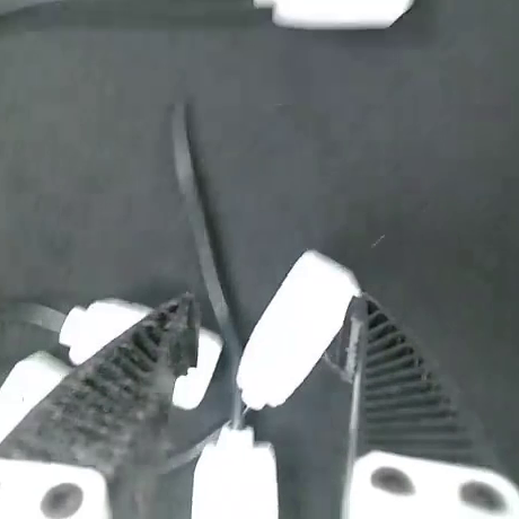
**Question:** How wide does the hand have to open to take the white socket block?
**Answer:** It measures about 0.9 inches.

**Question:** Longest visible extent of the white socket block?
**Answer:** It comes to about 2.4 inches.

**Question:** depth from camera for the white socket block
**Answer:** I'd estimate 6.8 inches.

